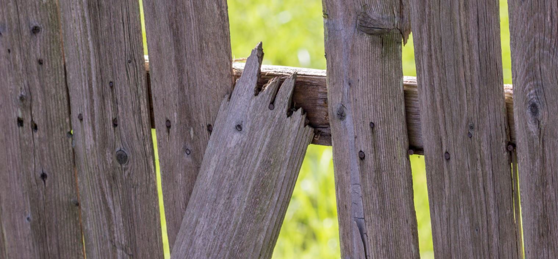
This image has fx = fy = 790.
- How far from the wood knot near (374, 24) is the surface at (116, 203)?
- 0.56 meters
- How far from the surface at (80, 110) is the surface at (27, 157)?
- 0.16 meters
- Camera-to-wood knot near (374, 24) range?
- 1.09 meters
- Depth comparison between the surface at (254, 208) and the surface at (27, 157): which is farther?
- The surface at (27, 157)
